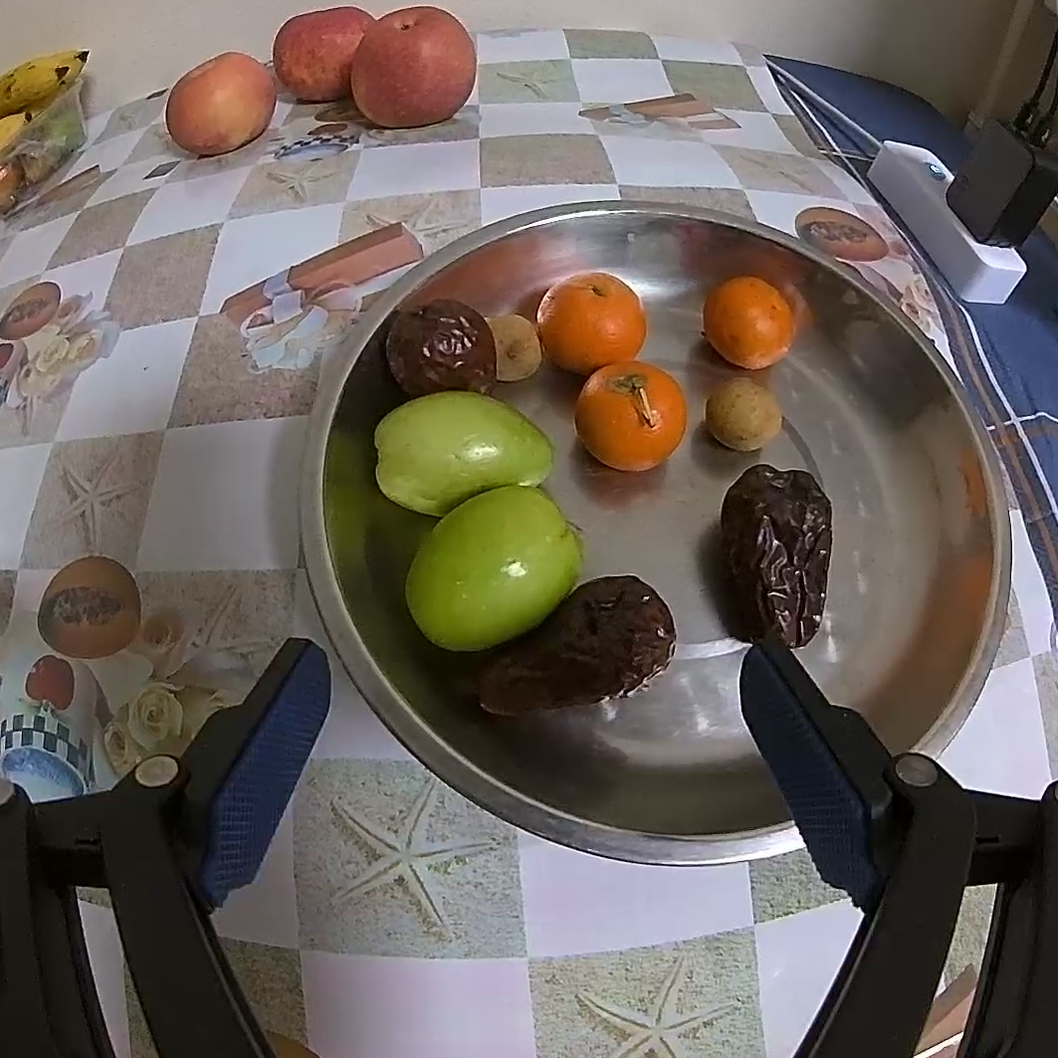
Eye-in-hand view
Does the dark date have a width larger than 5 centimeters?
No
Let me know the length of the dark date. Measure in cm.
5.0 centimeters
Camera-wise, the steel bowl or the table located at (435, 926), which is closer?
The table
